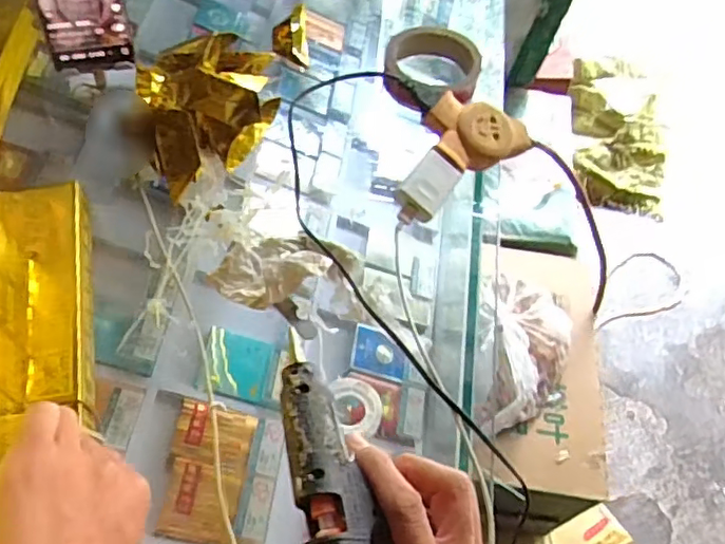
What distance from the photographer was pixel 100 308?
0.631m

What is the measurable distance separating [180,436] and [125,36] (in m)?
0.375

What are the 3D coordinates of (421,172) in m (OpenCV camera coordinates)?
(0.052, -0.088, 0.558)

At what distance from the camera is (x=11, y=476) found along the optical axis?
27.9 cm

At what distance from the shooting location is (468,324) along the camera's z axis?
532mm

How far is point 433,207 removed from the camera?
54.3 cm

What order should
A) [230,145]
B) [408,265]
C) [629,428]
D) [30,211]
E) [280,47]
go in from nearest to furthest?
[30,211] → [230,145] → [280,47] → [408,265] → [629,428]

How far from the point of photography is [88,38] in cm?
57.4

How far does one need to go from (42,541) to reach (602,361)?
1.325 m

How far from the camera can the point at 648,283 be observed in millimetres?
1497

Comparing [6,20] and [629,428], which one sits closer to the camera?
[6,20]

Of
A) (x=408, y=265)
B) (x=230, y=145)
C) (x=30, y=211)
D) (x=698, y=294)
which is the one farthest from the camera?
(x=698, y=294)

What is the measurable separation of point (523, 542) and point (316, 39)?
0.743 m

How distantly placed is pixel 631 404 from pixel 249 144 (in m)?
1.110

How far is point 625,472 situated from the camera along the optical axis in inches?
51.36

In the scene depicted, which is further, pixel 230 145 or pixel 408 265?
pixel 408 265

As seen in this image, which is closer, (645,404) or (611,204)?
(645,404)

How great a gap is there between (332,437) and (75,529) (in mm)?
122

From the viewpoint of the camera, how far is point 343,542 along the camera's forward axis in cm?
27.4

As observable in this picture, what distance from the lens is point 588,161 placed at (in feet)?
5.202

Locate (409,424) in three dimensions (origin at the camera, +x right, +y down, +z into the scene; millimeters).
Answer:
(50, 161, 667)

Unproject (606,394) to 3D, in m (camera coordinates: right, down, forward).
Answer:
(0.527, 0.265, 1.375)

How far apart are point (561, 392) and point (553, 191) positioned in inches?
11.78
